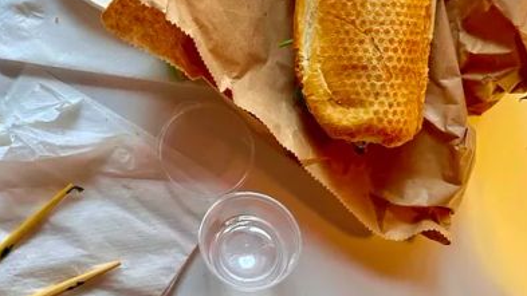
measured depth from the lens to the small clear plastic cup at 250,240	83 cm.
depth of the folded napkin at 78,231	81 cm.
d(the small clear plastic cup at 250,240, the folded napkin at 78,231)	11 cm.
